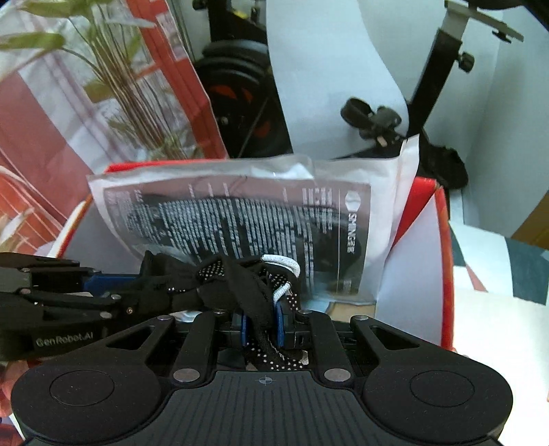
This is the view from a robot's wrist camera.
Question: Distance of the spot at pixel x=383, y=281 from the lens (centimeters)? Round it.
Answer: About 21 centimeters from the camera.

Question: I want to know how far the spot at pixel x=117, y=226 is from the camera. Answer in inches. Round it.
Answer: Somewhere near 9 inches.

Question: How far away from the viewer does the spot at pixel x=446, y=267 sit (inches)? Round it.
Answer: Somewhere near 5 inches.

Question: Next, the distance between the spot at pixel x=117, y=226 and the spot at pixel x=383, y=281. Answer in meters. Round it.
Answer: Best guess: 0.25 meters.

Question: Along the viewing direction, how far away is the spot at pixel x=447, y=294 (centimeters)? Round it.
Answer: It's about 11 centimeters away.

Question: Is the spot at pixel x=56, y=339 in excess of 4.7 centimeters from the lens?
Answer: yes

